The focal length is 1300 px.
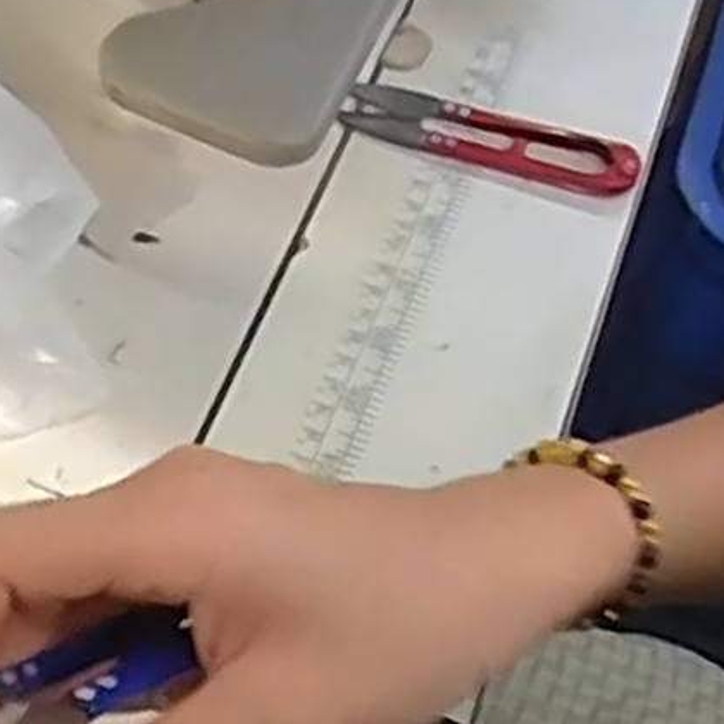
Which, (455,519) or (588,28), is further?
(588,28)

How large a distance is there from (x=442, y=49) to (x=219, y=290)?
0.138 metres

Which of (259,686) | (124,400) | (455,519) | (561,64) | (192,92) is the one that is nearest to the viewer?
(259,686)

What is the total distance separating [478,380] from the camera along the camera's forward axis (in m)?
0.440

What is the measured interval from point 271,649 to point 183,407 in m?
0.198

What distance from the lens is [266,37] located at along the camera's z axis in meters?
0.394

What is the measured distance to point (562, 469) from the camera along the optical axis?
316 millimetres

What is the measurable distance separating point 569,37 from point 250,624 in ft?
1.142

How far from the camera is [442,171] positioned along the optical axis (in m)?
0.478

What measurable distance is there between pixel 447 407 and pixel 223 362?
0.079 m

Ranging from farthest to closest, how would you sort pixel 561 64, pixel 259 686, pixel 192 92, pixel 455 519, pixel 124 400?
1. pixel 561 64
2. pixel 124 400
3. pixel 192 92
4. pixel 455 519
5. pixel 259 686

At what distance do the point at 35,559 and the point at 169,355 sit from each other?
0.677ft

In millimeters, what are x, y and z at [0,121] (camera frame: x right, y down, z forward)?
(-106, -71, 379)

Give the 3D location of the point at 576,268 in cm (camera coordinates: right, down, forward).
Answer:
(7.7, -3.4, 46.2)

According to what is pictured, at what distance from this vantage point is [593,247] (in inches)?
18.29

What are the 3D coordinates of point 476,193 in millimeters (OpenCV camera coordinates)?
(42, -62, 475)

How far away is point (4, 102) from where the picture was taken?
0.376 metres

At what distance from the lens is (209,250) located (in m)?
0.460

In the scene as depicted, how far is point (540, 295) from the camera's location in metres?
0.455

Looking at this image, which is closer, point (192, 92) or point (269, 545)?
point (269, 545)

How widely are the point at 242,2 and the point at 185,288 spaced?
104 millimetres

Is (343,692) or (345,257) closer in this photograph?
(343,692)

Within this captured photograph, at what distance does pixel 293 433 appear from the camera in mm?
429
